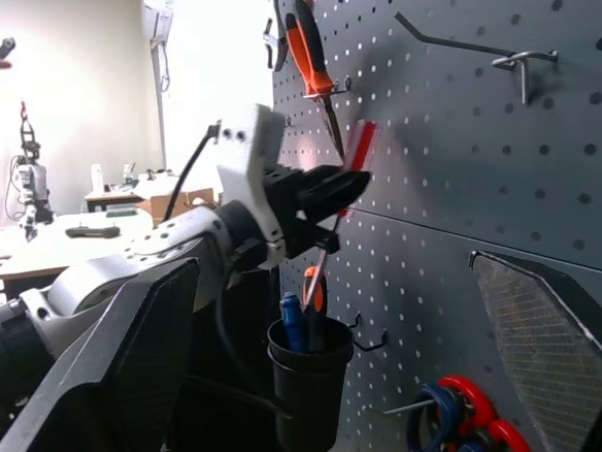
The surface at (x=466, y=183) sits 11.6 in from the camera.
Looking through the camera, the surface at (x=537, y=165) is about 9.4 in away.
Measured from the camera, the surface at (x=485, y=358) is 11.3 in away.
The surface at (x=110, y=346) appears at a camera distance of 2.6 in.
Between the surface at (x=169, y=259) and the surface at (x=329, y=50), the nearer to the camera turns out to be the surface at (x=169, y=259).
